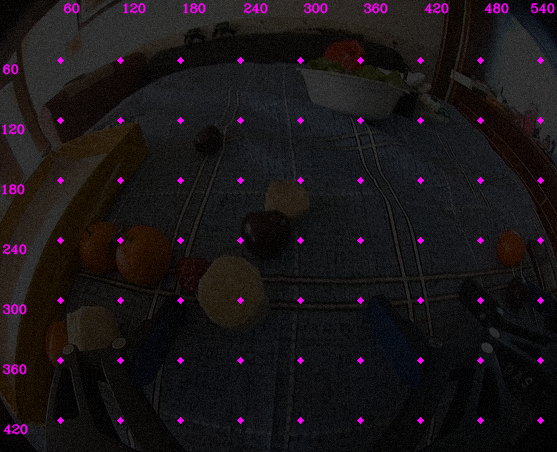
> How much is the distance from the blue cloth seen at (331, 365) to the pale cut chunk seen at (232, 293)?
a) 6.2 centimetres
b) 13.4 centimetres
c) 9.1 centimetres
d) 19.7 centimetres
a) 6.2 centimetres
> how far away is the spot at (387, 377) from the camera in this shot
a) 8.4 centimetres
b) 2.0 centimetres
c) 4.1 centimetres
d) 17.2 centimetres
a) 8.4 centimetres
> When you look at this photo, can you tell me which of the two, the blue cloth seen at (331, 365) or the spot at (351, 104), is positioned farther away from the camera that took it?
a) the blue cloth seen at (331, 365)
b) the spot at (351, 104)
b) the spot at (351, 104)
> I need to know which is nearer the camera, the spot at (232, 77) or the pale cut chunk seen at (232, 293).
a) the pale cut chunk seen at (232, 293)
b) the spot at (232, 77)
a) the pale cut chunk seen at (232, 293)
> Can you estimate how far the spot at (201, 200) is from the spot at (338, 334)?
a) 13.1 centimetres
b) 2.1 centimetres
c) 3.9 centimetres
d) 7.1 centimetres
a) 13.1 centimetres
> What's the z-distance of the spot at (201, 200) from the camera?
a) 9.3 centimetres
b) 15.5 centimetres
b) 15.5 centimetres
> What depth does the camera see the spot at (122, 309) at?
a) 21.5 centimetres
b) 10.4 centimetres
b) 10.4 centimetres
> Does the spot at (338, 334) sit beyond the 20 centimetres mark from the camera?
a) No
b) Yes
a) No
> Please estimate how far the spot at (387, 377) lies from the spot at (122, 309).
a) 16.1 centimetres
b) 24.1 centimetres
a) 16.1 centimetres
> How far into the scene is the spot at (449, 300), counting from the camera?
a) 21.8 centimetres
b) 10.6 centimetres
b) 10.6 centimetres
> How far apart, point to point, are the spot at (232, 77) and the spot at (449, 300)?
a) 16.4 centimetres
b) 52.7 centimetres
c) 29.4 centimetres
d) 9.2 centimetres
b) 52.7 centimetres
